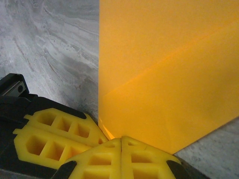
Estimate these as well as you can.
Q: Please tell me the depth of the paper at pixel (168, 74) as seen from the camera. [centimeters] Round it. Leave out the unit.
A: 6
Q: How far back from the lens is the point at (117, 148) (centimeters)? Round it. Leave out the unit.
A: 8
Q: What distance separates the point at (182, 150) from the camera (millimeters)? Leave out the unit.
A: 65
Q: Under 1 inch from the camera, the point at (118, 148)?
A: no
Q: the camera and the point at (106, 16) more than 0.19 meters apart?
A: no
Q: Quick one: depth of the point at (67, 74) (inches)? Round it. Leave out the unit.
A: 5
